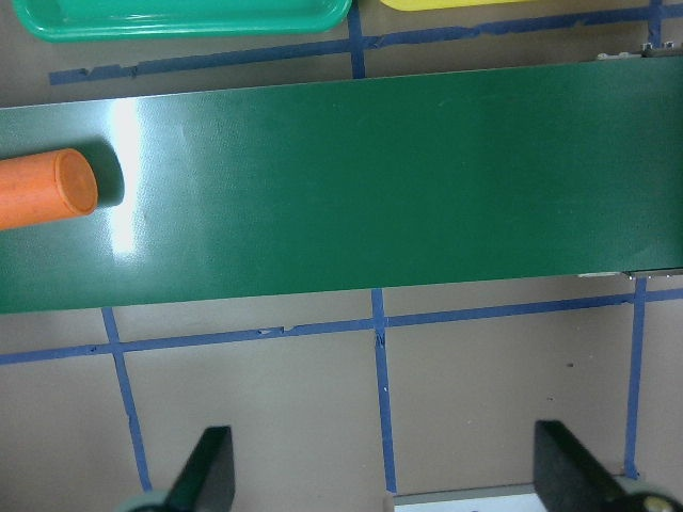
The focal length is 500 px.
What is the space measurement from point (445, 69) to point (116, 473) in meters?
0.490

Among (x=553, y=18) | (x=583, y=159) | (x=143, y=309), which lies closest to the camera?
(x=583, y=159)

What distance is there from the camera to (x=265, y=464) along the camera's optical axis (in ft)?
1.622

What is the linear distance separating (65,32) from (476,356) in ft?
1.417

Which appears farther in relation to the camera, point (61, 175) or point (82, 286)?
point (82, 286)

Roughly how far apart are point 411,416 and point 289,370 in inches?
4.97

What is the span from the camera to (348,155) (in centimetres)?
34.7

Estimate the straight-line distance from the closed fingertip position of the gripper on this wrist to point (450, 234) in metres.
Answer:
0.223

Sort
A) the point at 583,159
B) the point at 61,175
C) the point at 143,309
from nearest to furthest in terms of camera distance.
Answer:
the point at 61,175 → the point at 583,159 → the point at 143,309

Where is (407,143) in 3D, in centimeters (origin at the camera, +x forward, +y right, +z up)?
(34.5, 4.4, 7.8)

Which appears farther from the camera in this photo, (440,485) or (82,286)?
(440,485)

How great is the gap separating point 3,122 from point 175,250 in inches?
5.75

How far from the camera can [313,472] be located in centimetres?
49.7

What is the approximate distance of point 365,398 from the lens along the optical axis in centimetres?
47.5

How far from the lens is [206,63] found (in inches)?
15.62

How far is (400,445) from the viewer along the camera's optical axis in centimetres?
48.9

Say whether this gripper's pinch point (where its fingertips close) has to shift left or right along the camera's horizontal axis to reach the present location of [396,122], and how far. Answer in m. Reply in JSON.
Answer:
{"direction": "right", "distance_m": 0.024}

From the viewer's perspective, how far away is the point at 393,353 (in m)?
0.463

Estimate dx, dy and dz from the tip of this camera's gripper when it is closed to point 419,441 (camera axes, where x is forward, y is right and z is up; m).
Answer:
(0.328, 0.063, -0.124)

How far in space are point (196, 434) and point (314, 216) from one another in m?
0.270

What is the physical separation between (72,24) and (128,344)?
272mm

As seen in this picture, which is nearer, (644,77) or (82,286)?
(644,77)

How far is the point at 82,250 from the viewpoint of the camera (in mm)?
364

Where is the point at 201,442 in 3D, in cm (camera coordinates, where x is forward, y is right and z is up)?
(13.5, -3.9, -5.0)

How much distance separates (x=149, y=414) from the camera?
18.87 inches

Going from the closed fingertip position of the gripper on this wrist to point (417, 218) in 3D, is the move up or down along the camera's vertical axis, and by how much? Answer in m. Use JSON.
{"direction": "up", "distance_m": 0.085}

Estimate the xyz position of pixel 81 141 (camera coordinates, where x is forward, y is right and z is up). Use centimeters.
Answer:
(34.7, -18.3, 8.0)
